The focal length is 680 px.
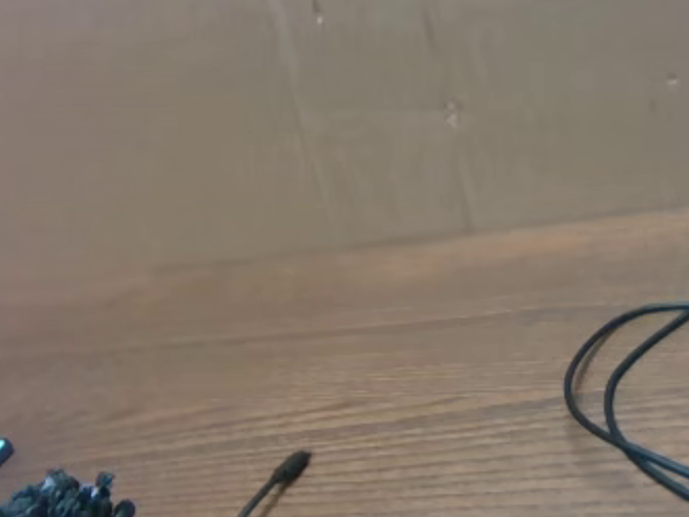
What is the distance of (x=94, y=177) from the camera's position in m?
0.790

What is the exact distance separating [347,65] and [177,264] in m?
0.320

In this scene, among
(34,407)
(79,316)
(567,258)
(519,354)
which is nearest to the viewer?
(519,354)

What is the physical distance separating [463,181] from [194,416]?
0.318 m

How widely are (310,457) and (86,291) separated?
0.495 m

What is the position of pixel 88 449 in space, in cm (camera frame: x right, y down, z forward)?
(-17.8, 13.5, 50.2)

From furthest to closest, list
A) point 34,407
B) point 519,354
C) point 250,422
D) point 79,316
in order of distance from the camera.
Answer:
1. point 79,316
2. point 34,407
3. point 250,422
4. point 519,354

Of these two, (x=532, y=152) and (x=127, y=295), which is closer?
(x=532, y=152)

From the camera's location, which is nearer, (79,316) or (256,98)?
(256,98)

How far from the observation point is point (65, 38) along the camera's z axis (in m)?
0.725

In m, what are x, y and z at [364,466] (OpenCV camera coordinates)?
(0.013, 0.120, 0.392)

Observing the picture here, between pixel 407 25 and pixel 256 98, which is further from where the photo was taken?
pixel 256 98

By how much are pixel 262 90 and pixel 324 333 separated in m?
0.258

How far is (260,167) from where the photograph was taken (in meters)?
0.707

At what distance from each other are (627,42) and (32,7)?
0.580 meters

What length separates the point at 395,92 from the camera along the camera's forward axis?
0.620 m

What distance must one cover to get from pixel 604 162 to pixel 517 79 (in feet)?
0.351

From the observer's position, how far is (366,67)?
2.037ft

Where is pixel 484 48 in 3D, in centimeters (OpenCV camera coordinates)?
(12.2, -18.2, 57.4)

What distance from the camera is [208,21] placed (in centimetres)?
65.8

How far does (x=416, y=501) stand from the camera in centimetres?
35.3

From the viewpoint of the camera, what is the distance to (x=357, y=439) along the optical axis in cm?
41.6

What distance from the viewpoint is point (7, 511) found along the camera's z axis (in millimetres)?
82
